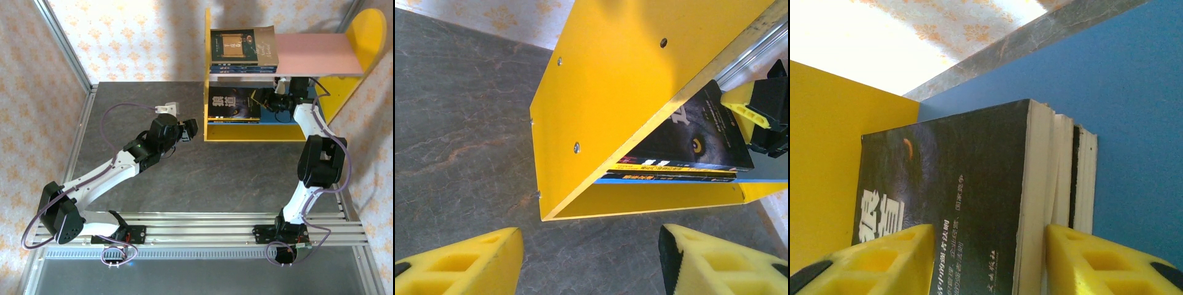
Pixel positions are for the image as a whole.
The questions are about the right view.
**What's the range from the camera to the blue board at pixel (1140, 92) in cm? Just the number.**
10.3

**Work out how far the spot at (1014, 211) is from the camera's viewpoint. I need it in cm. Just the number.**
8.1

**Would you say the spot at (851, 75) lies more than 40 cm from where the camera is? Write 1 for yes and 0 for no.**
1

**What's the distance from my viewpoint to the spot at (947, 55) in cm? Just the number.**
51.4

**please estimate depth for the spot at (1059, 273)
I need it in cm. Just the number.**
7.5

**the depth at the spot at (841, 281) in cm? Just the number.**
5.7

